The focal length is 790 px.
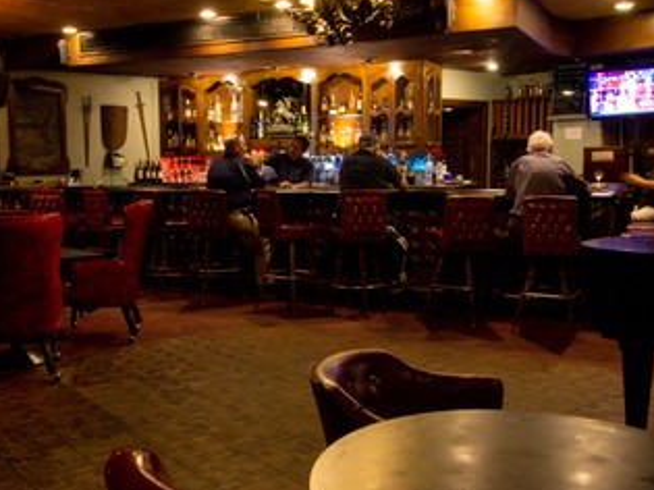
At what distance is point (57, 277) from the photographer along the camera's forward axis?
5.01m

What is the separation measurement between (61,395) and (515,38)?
6299mm

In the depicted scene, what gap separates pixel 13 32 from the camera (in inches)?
398

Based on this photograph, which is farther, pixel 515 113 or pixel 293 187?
pixel 515 113

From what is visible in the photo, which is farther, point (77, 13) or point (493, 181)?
point (493, 181)

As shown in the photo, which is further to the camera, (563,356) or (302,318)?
(302,318)

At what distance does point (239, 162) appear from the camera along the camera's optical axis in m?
7.91

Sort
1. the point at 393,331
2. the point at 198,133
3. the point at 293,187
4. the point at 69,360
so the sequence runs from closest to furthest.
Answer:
the point at 69,360
the point at 393,331
the point at 293,187
the point at 198,133

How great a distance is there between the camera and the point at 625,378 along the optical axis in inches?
147

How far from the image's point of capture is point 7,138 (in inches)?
437

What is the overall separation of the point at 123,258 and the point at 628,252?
3.77 meters

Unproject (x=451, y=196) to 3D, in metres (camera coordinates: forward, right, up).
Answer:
(6.93, 1.05, 0.42)

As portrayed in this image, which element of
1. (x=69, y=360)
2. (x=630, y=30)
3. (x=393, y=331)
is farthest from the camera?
(x=630, y=30)

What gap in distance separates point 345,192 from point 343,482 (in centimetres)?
544

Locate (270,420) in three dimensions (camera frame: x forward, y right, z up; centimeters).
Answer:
(436, -32, -97)

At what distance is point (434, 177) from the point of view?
9.61m

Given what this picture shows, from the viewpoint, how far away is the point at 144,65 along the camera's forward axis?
35.1ft

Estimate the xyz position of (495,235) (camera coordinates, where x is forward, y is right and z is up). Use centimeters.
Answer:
(695, 142, 8)

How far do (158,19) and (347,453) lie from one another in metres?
8.53

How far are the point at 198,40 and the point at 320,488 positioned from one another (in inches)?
337

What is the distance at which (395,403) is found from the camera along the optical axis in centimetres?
263

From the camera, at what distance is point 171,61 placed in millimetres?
10375

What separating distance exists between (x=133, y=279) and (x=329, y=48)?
4.31 m
